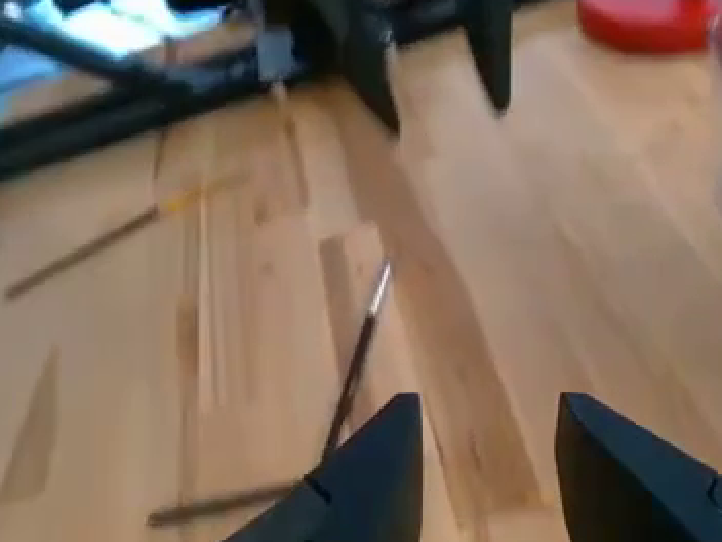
the crossing brushes at pixel (362, 352) depth (from camera)	39.5 centimeters
the spot at pixel (587, 454) depth (from camera)	8.2 centimeters
the spot at pixel (103, 514) depth (from camera)	37.7 centimeters
the spot at pixel (696, 380) depth (from camera)	31.9 centimeters
the spot at pixel (462, 161) depth (from camera)	48.9 centimeters
the spot at pixel (241, 218) depth (from camera)	52.1 centimeters
distance from camera to the spot at pixel (677, 311)	34.9 centimeters
